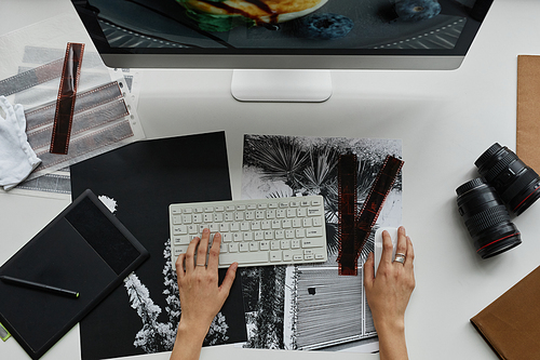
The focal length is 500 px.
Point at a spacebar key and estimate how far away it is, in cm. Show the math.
Pixel: (243, 257)
Edges: (219, 258), (267, 257)
Size in the image = √((267 − 219)² + (258 − 257)²) = 48 px
Real size ≈ 8.6 cm
Distance = focal length × real size ÷ size in the image = 500 × 8.6 ÷ 48 = 89.6 cm
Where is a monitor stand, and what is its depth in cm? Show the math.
Pixel: (281, 85)
Edges: (231, 84), (331, 85)
Size in the image = √((331 − 231)² + (85 − 84)²) = 100 px
Real size ≈ 19.2 cm
Distance = focal length × real size ÷ size in the image = 500 × 19.2 ÷ 100 = 96.0 cm
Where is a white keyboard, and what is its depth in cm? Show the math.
Pixel: (255, 229)
Edges: (171, 226), (325, 232)
Size in the image = √((325 − 171)² + (232 − 226)²) = 154 px
Real size ≈ 28.3 cm
Distance = focal length × real size ÷ size in the image = 500 × 28.3 ÷ 154 = 91.9 cm
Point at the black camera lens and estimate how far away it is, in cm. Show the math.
Pixel: (486, 218)
Edges: (468, 182), (503, 251)
Size in the image = √((503 − 468)² + (251 − 182)²) = 77 px
Real size ≈ 13.5 cm
Distance = focal length × real size ÷ size in the image = 500 × 13.5 ÷ 77 = 87.7 cm
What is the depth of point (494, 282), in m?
0.90
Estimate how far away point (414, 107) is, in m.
0.97
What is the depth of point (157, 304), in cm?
88.9
